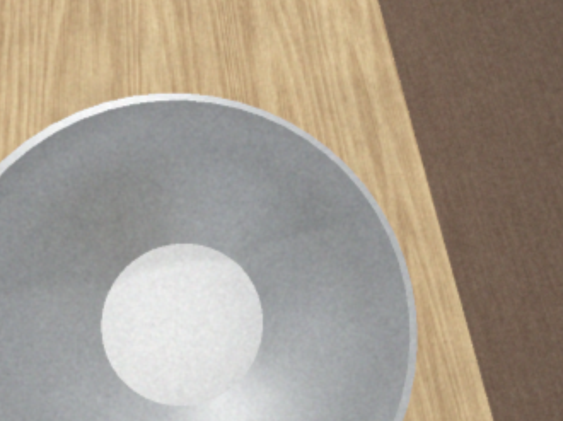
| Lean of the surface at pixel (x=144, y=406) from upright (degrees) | 58 |
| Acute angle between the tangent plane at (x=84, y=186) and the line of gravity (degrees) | 41 |
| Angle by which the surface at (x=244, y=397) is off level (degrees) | 34 |
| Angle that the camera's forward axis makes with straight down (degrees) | 27 |
